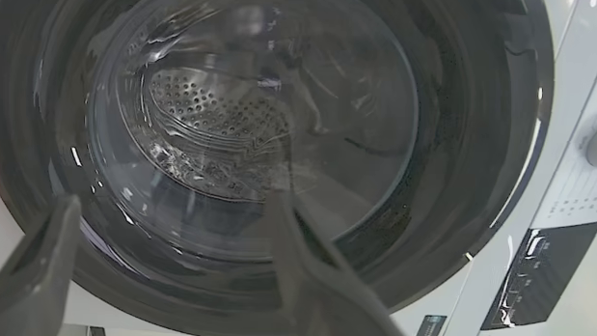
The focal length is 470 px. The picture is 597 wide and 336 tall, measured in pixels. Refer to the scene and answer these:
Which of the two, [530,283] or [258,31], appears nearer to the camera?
[258,31]

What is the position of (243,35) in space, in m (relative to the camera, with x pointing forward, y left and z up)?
(0.473, 0.053, 0.130)

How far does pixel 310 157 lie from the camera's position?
0.538 meters

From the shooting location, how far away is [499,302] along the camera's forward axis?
65.2 centimetres

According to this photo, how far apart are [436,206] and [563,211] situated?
17.3 cm

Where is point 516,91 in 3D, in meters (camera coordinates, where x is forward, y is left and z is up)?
(0.463, -0.183, 0.066)

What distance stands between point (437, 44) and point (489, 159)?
4.66 inches

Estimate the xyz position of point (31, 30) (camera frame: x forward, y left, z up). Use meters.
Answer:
(0.389, 0.236, 0.125)

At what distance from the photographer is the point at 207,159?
21.29 inches

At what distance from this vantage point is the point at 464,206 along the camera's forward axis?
0.506m

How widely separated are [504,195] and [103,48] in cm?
40.3

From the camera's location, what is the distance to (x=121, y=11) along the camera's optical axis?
0.414m

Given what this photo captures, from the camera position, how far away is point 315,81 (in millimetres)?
499

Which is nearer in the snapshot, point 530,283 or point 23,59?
point 23,59

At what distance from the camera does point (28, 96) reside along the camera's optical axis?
0.415m

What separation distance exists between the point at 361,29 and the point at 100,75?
248 millimetres

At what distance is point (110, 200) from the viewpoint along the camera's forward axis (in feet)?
1.701

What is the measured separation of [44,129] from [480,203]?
16.90 inches

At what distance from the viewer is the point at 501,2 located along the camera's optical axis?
0.431m

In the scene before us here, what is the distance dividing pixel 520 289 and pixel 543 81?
290 millimetres
